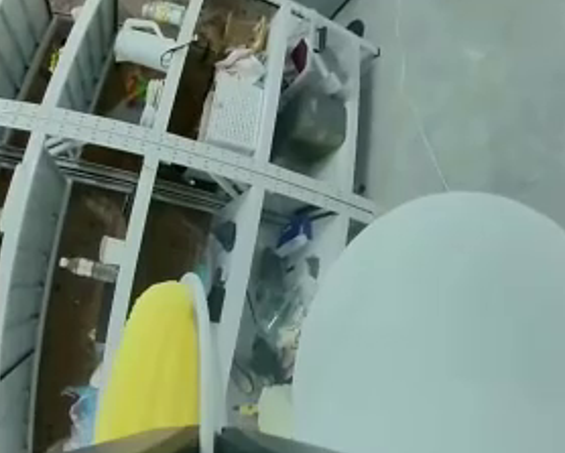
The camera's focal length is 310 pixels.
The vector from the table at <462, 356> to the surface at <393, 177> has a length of 112cm.
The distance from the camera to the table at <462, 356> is 31cm.
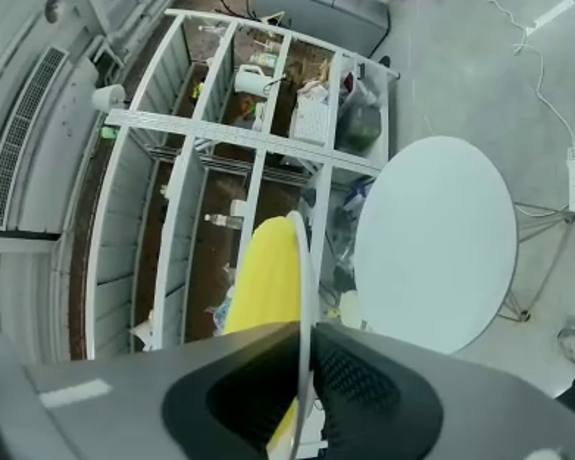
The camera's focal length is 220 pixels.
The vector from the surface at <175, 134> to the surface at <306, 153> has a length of 124cm.
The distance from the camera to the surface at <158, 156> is 164cm.
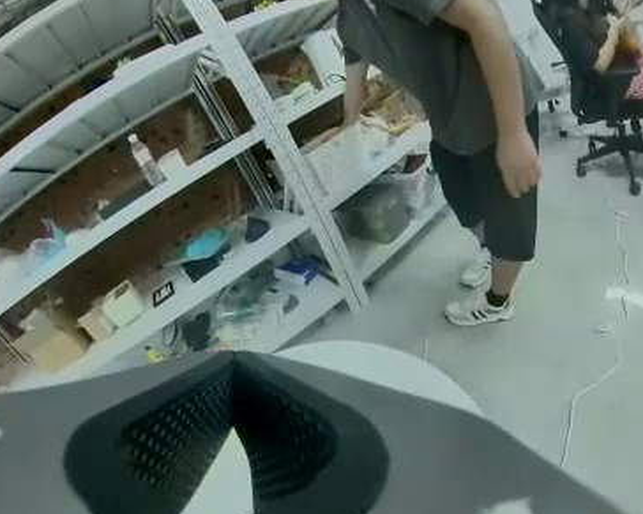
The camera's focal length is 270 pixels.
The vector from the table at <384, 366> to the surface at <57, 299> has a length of 126cm.
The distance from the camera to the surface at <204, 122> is 132cm.
